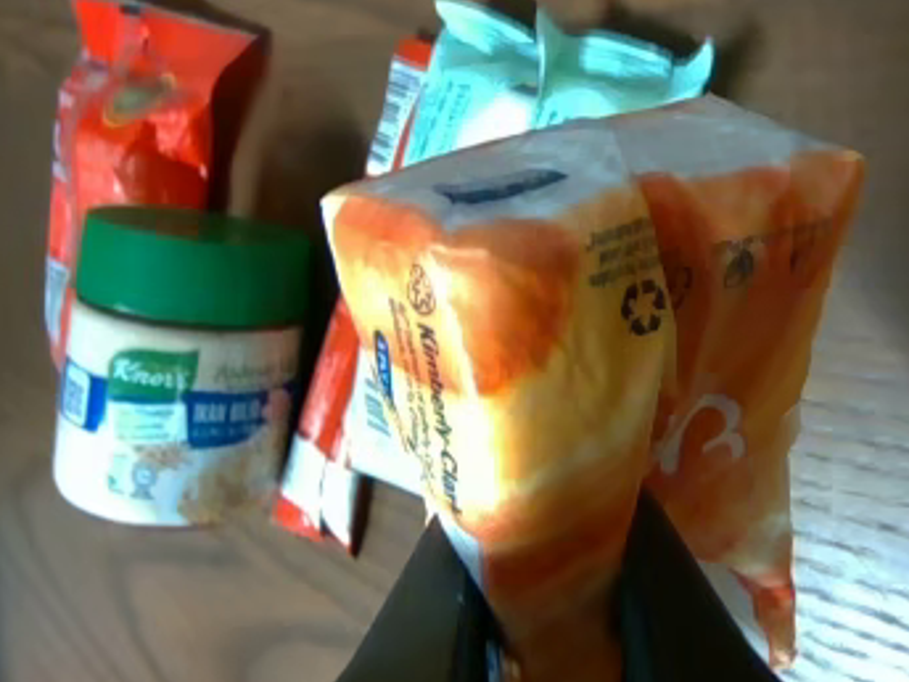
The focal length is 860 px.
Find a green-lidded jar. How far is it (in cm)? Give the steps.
Pixel: (175, 403)
Endpoints: (67, 354), (295, 385)
Size in pixels = √((295 - 67)² + (385 - 354)²) = 230 px
Real size ≈ 6.2 cm
Depth = focal length × real size / size in pixels = 860 × 6.2 / 230 = 23.2 cm
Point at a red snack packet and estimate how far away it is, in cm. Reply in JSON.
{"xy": [133, 107], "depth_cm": 29.8}
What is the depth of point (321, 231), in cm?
27.5
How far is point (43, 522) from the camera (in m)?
0.412
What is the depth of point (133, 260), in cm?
23.1
